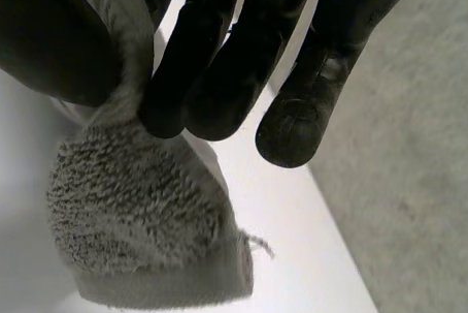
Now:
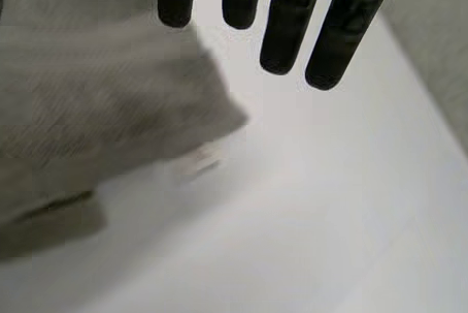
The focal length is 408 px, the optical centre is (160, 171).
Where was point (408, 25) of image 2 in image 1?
[326, 172]
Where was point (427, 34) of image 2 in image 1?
[341, 183]
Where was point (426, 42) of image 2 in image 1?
[340, 190]
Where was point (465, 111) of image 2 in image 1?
[369, 254]
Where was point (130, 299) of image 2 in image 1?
out of view
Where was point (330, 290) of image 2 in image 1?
out of view
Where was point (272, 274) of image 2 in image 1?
out of view
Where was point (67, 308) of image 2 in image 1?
out of view
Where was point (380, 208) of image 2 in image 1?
out of view
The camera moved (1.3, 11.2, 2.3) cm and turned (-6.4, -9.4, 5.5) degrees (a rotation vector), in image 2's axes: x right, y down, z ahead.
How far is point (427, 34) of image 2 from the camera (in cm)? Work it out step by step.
Match in image 1: (341, 183)
Lens distortion: small
With the camera's turn undone = (341, 183) rotated by (6.4, 9.4, -5.5) degrees = (428, 114)
Disparity in y = 114 - 34 = 80 px
Pixels from centre = 114 - 171 = -57 px
Depth = (focal length * move down - pixels from centre * move ahead) / disparity = (408 * 11.2 - (-57) * 2.3) / 80 = (4569.6 - (-131.1)) / 80 = 4700.7 / 80 = 58.8 cm
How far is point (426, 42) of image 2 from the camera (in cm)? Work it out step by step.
Match in image 1: (340, 190)
Lens distortion: small
With the camera's turn undone = (340, 190) rotated by (6.4, 9.4, -5.5) degrees = (427, 121)
Disparity in y = 121 - 42 = 79 px
Pixels from centre = 121 - 171 = -50 px
Depth = (focal length * move down - pixels from centre * move ahead) / disparity = (408 * 11.2 - (-50) * 2.3) / 79 = (4569.6 - (-115)) / 79 = 4684.6 / 79 = 59.3 cm
